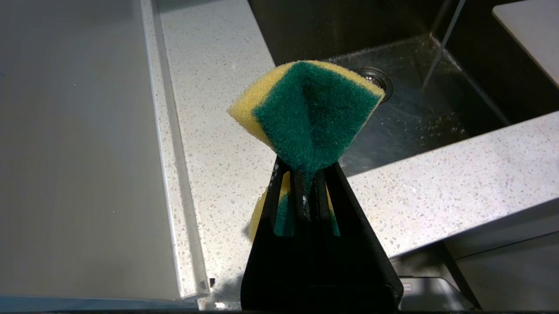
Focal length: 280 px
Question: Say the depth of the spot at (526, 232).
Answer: roughly 69.6 cm

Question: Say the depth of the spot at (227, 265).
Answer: roughly 29.3 cm

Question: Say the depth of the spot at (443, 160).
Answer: roughly 33.8 cm

